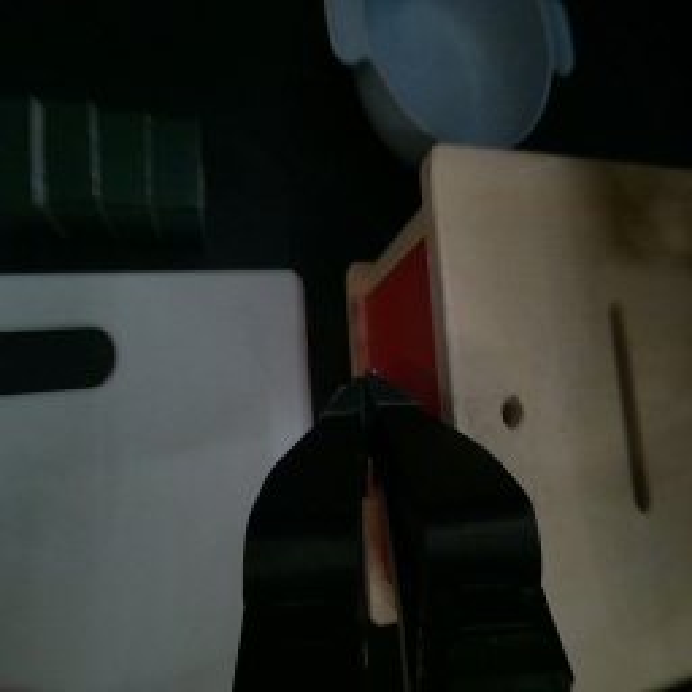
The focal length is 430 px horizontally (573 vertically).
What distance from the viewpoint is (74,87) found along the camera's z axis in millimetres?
201

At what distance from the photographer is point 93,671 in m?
0.170

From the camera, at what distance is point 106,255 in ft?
0.638

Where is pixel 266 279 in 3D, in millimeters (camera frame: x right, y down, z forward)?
(-42, -24, 216)

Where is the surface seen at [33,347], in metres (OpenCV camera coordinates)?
(-0.135, 0.001, 0.181)

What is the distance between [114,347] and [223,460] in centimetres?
6.2

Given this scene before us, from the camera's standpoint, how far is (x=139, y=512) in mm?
184

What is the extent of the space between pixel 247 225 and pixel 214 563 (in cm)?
12.2

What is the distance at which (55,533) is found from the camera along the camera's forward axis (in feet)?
0.569

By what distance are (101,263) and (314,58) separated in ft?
0.471

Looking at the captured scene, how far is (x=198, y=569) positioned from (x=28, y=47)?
198 mm

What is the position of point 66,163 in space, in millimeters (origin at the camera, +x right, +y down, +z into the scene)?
(-108, -52, 161)

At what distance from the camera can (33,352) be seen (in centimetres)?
18.1

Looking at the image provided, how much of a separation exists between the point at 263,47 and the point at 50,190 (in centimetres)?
12.9

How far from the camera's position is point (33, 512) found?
0.172 metres

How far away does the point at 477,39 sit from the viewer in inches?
10.28

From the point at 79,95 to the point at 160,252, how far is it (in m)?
0.069

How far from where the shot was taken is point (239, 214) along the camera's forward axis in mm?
216
